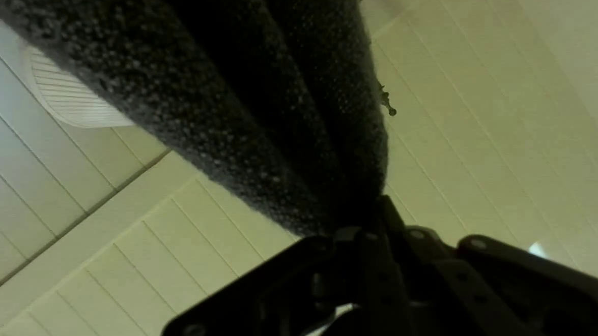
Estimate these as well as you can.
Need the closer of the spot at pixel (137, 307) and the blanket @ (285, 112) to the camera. The nearer one is the blanket @ (285, 112).
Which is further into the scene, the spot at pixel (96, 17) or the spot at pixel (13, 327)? The spot at pixel (13, 327).
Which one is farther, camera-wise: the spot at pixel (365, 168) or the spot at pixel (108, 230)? the spot at pixel (108, 230)
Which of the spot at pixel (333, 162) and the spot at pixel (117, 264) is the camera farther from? The spot at pixel (117, 264) sits farther back.
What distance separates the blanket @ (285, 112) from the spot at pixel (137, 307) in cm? Roughly 86.2cm in a straight line.
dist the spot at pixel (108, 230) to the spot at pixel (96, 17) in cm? roughly 82.6cm
